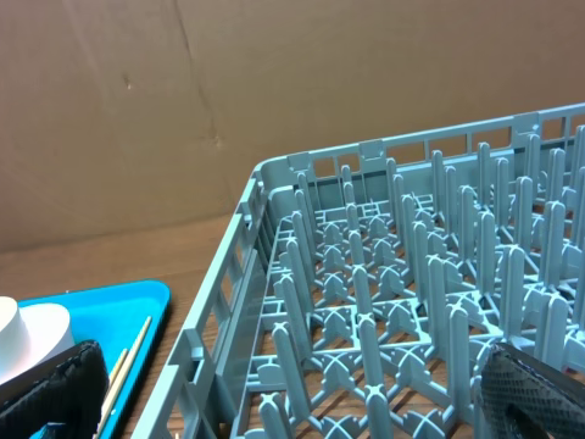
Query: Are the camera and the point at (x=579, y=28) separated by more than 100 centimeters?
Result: nope
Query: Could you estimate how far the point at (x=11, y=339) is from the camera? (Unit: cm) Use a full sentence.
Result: The point at (x=11, y=339) is at a depth of 31.2 centimeters.
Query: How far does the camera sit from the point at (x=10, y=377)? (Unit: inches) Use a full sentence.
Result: Seen from the camera, the point at (x=10, y=377) lies at a depth of 12.3 inches.
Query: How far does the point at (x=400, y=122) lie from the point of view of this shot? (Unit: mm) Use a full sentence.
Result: The range from the camera to the point at (x=400, y=122) is 564 millimeters.
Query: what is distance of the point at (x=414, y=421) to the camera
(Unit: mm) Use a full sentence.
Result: The point at (x=414, y=421) lies at roughly 231 millimeters from the camera.
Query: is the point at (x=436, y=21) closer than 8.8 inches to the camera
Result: nope
